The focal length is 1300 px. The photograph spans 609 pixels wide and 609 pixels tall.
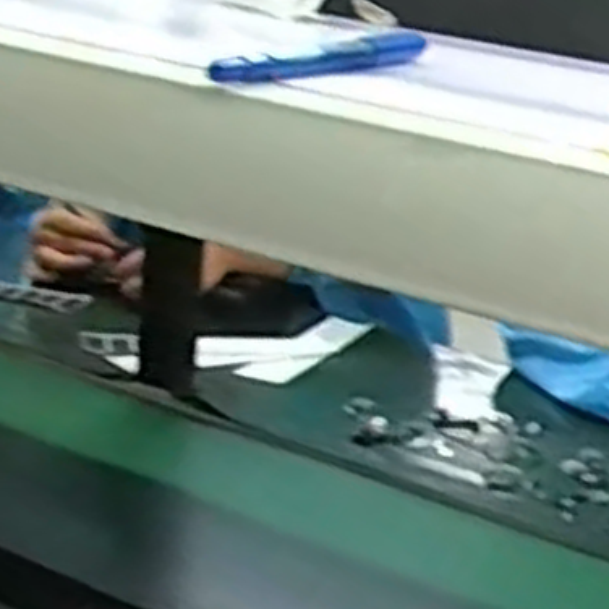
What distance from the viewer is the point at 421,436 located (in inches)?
49.33

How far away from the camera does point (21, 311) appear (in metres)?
1.433

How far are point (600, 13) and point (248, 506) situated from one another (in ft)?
1.963

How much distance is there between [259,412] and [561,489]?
28.9 cm

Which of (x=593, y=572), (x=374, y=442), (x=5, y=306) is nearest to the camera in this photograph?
(x=593, y=572)

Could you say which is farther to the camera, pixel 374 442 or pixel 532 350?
pixel 532 350

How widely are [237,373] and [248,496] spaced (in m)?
0.143

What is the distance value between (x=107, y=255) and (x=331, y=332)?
10.14 inches

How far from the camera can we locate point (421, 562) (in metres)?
1.150

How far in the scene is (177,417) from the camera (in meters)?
1.220

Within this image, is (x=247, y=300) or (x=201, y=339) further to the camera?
(x=247, y=300)

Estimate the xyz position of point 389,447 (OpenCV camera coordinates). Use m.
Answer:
(0.080, 0.133, 1.228)

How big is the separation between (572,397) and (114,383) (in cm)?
48.5

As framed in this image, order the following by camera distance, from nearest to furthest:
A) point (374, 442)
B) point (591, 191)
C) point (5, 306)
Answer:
point (591, 191) → point (374, 442) → point (5, 306)

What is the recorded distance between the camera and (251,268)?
143.6 centimetres

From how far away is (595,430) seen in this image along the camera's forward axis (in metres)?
1.325

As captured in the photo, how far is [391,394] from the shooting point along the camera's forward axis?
1.322 m

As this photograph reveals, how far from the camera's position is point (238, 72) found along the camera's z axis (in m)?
0.409

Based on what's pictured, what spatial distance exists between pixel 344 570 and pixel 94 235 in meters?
0.500

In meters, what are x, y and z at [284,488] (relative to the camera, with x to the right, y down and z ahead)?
(-0.017, 0.164, 1.199)

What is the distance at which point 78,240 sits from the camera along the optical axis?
1.429 m

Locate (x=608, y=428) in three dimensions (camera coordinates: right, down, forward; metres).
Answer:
(0.314, 0.129, 1.341)

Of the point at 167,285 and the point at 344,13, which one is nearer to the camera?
the point at 344,13
